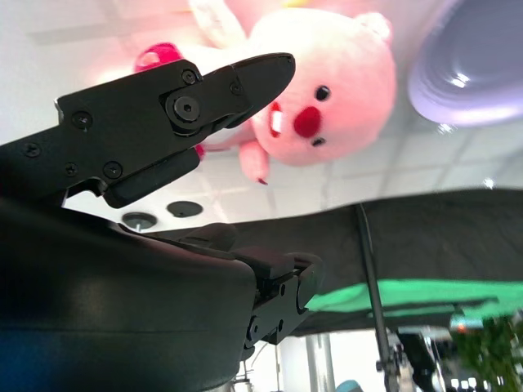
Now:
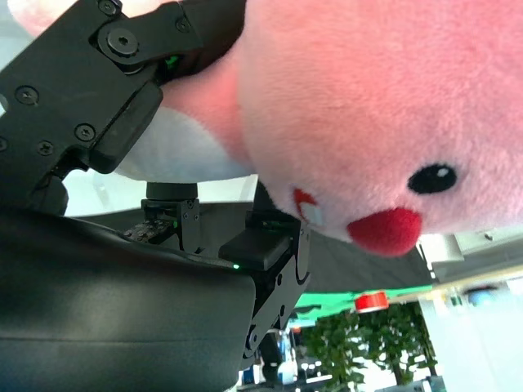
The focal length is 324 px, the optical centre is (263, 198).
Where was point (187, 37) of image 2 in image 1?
moved
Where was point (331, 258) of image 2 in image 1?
[507, 246]
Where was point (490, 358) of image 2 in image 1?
out of view
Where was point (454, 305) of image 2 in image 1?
out of view
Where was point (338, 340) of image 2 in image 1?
[502, 353]
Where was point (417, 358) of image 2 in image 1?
out of view
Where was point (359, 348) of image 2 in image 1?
out of view
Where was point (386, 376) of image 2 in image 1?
out of view
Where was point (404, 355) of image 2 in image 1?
out of view
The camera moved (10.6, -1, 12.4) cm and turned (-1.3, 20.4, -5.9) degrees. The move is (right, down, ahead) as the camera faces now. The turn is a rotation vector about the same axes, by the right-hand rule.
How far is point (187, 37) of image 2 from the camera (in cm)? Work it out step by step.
Match in image 1: it moved, so can't triangulate
Depth ~ 7.9 cm
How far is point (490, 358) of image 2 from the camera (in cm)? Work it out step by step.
Match in image 1: out of view, so can't triangulate
Depth ~ 194.7 cm
